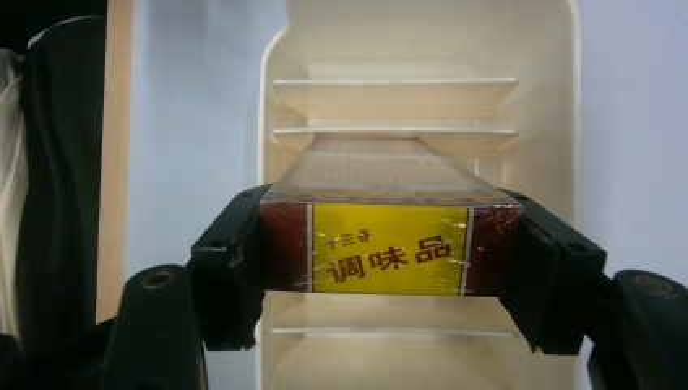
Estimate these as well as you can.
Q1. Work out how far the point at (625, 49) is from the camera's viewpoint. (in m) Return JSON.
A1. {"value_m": 0.231}

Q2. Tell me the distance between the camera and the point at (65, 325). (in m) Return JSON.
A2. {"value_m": 0.289}

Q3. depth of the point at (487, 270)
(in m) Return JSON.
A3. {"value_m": 0.075}

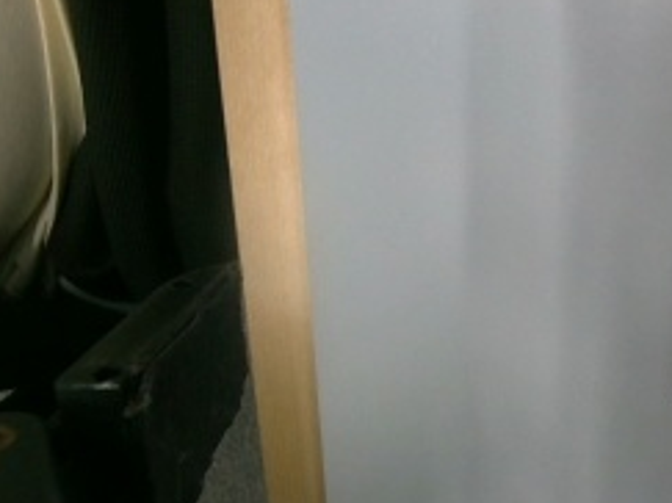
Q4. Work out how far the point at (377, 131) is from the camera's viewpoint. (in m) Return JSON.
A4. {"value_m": 0.204}

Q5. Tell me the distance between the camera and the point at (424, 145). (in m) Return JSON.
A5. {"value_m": 0.200}

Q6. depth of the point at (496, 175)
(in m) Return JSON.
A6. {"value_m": 0.196}

